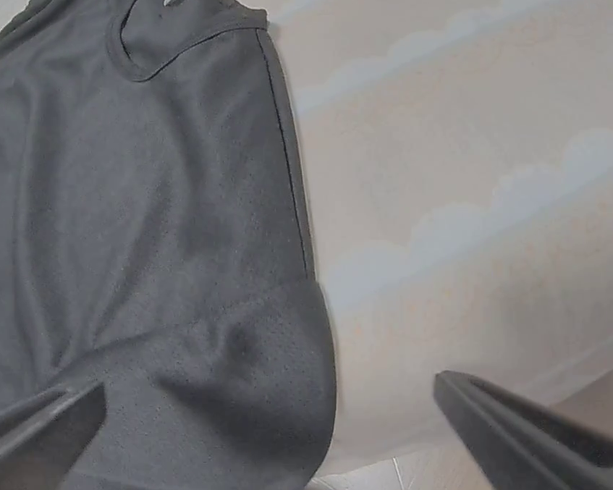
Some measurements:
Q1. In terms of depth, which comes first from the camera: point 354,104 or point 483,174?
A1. Point 483,174

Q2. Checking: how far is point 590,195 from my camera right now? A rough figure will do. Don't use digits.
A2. Eleven centimetres

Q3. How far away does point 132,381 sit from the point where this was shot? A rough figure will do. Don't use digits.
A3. Eleven centimetres

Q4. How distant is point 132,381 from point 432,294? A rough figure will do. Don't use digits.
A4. Ten centimetres

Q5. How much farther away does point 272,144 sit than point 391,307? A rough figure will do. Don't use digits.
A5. Two centimetres

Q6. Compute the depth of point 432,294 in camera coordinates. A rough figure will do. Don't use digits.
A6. Eleven centimetres

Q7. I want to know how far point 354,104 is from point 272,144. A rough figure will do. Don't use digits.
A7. Four centimetres

